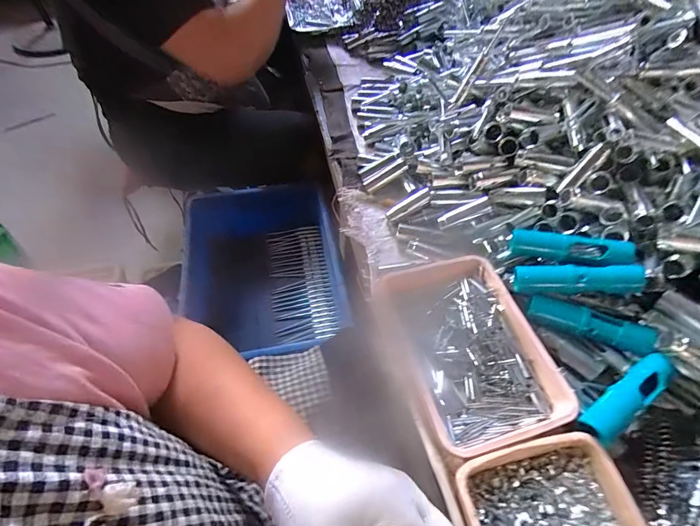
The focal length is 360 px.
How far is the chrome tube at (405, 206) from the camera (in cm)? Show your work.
Edge pixels: (388, 220), (430, 190)
Actual size ~ 7.3 cm
Apparent size = sqrt((430 - 388)**2 + (220 - 190)**2) = 52 px
Depth = focal length * actual size / apparent size = 360 * 7.3 / 52 = 50.5 cm
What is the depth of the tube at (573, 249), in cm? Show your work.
Edge pixels: (508, 241), (637, 256)
Actual size ~ 14.6 cm
Apparent size = sqrt((637 - 508)**2 + (256 - 241)**2) = 130 px
Depth = focal length * actual size / apparent size = 360 * 14.6 / 130 = 40.4 cm
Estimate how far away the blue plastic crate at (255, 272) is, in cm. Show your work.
Edge pixels: (267, 186), (267, 355)
Actual size ~ 37.2 cm
Apparent size = 355 - 186 = 169 px
Depth = focal length * actual size / apparent size = 360 * 37.2 / 169 = 79.2 cm
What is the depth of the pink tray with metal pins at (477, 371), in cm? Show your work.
Edge pixels: (435, 262), (515, 443)
Actual size ~ 21.6 cm
Apparent size = sqrt((515 - 435)**2 + (443 - 262)**2) = 198 px
Depth = focal length * actual size / apparent size = 360 * 21.6 / 198 = 39.3 cm
